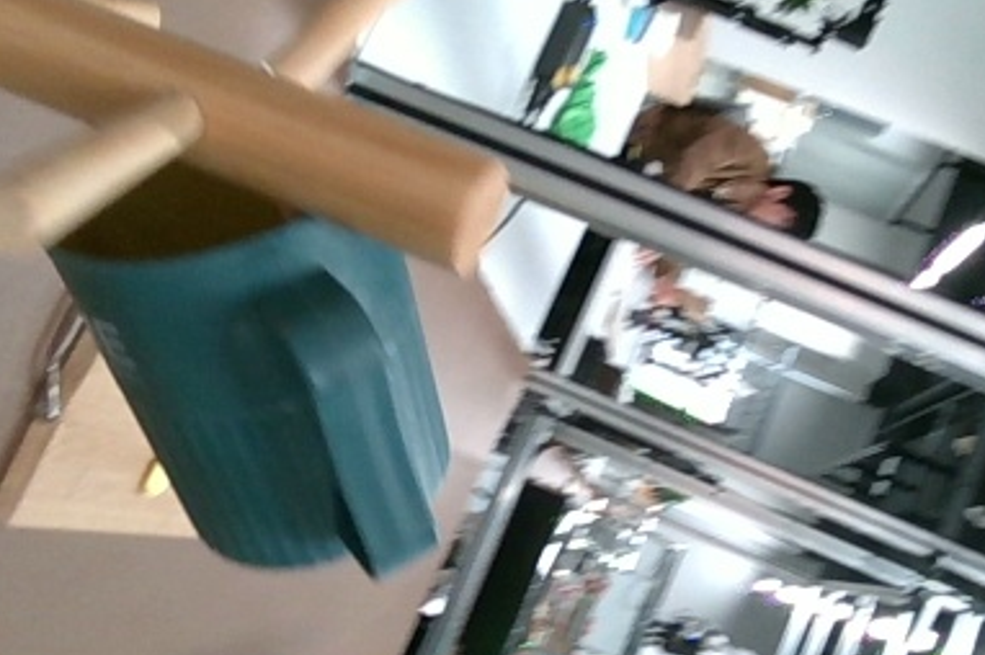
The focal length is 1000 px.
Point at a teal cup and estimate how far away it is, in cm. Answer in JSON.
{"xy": [256, 326], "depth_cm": 20.9}
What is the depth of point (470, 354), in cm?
148.6
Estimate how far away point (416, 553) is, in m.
0.239
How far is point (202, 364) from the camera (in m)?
0.217
